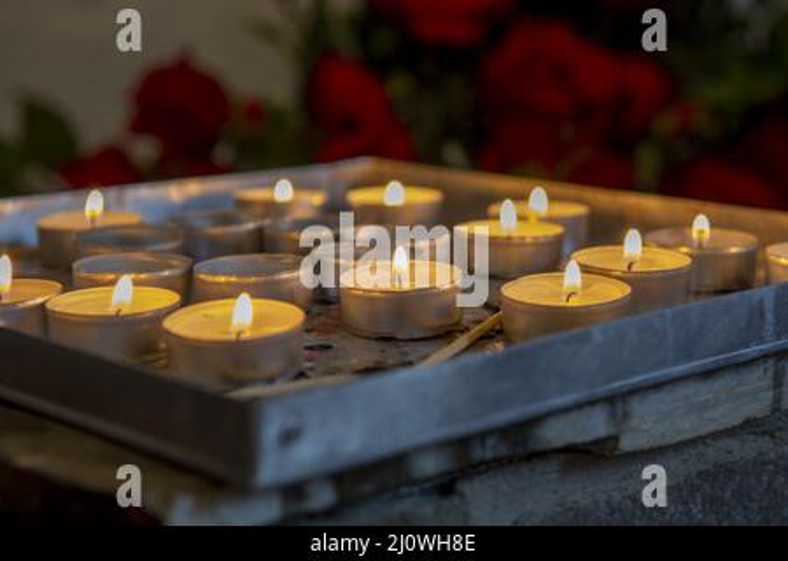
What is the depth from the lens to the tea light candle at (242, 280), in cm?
64.2
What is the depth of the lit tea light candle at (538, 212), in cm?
74.3
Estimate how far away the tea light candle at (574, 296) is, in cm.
60.7
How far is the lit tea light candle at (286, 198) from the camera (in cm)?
77.5
